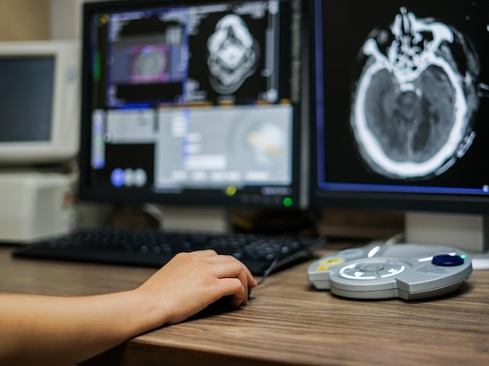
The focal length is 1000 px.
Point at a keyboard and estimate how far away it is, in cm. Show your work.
Position in the image: (169, 248)
Opposite edges: (18, 248), (314, 248)
Size in pixels = 314 - 18 = 296 px
Physical size: about 43.2 cm
Distance from the camera = focal length * physical size / size in pixels = 1000 * 43.2 / 296 = 145.9 cm
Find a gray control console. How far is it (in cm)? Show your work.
Position in the image: (392, 271)
Opposite edges: (308, 274), (471, 267)
Size in pixels = sqrt((471 - 308)^2 + (274 - 267)^2) = 163 px
Physical size: about 19.8 cm
Distance from the camera = focal length * physical size / size in pixels = 1000 * 19.8 / 163 = 121.5 cm
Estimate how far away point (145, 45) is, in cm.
168.0
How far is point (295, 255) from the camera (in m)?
1.392
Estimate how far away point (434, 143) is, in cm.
139.5
